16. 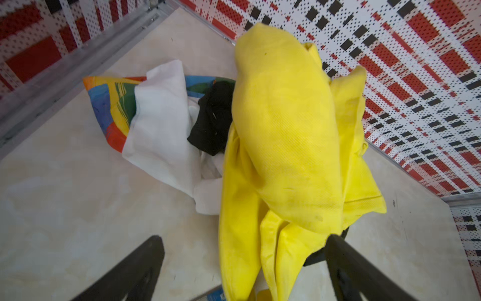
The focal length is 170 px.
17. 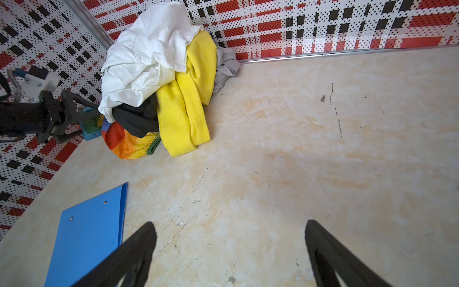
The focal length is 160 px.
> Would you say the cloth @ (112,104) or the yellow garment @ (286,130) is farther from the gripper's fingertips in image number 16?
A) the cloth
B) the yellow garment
A
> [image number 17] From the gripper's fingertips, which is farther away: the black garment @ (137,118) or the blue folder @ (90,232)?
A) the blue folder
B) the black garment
A
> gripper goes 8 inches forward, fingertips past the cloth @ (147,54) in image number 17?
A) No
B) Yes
A
